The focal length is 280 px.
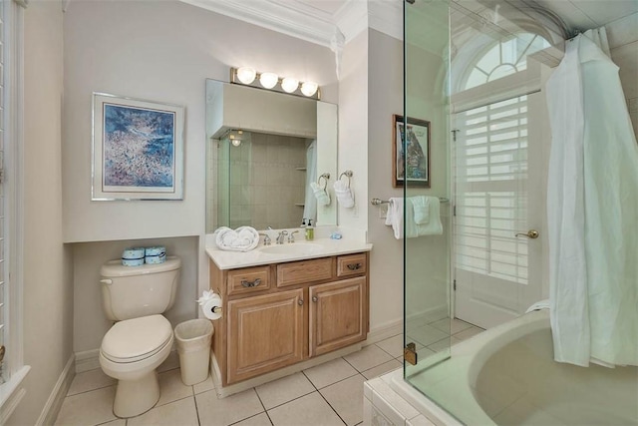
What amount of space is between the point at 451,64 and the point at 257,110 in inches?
55.3

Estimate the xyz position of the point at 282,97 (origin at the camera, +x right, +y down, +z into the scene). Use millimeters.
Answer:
(-301, -956, 2305)

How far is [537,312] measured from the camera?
1.48 metres

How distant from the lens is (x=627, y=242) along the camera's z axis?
46.7 inches

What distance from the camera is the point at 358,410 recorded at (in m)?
1.56

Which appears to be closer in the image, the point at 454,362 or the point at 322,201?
the point at 454,362

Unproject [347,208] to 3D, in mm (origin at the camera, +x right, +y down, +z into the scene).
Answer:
(249, -44, 2441)

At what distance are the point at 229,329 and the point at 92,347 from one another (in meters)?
1.08

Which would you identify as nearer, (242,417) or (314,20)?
(242,417)

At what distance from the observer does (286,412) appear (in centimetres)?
154

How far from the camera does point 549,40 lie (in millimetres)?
1579

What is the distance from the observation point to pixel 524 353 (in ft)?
4.40

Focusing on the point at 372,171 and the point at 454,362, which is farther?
the point at 372,171

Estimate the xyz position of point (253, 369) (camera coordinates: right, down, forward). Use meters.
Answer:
(-0.39, 0.94, 1.67)

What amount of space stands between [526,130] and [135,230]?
8.69ft

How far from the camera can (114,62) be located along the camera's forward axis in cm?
175

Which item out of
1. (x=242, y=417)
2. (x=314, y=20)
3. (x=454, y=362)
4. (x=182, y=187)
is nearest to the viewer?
(x=454, y=362)

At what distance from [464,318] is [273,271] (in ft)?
4.05

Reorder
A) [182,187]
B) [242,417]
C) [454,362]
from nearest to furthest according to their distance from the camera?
1. [454,362]
2. [242,417]
3. [182,187]

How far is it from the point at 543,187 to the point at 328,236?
156 cm

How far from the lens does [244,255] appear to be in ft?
5.86

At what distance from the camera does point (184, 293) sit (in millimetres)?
2102

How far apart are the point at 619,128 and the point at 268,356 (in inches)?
82.5
